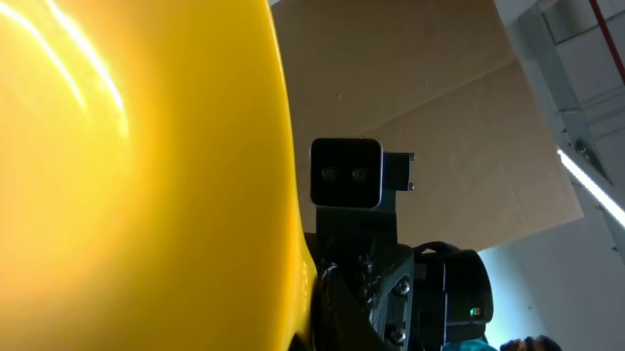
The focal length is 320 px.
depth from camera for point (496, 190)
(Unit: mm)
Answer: Approximately 736 millimetres.
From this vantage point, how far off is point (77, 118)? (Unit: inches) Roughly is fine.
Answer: Approximately 5 inches.
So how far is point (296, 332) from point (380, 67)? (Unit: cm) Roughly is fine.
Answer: That's roughly 78 centimetres.
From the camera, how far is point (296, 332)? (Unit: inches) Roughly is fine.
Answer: 3 inches or so.
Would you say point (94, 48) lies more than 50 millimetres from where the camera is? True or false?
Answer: true
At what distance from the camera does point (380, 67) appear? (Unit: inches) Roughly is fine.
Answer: The camera is 30 inches from point (380, 67).
